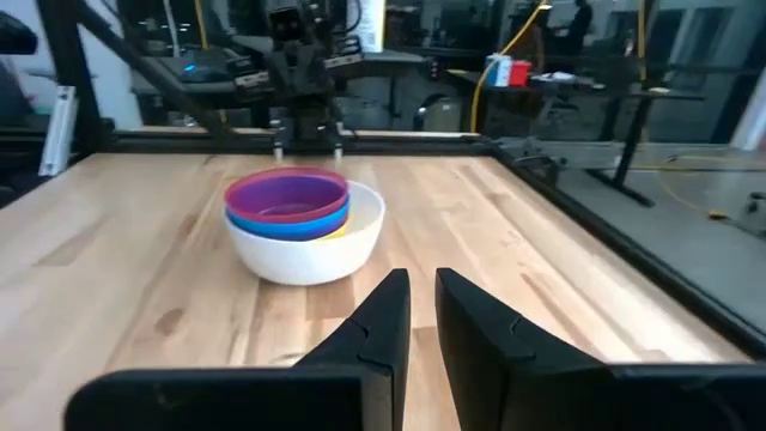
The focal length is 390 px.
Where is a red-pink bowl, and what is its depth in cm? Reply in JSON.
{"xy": [285, 195], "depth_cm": 42.8}
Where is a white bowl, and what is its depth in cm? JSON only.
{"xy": [291, 262], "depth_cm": 33.2}
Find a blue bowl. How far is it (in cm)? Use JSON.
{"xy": [304, 231], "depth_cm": 33.4}
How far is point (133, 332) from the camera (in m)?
0.298
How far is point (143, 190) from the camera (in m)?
0.532
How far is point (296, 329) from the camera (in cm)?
31.5
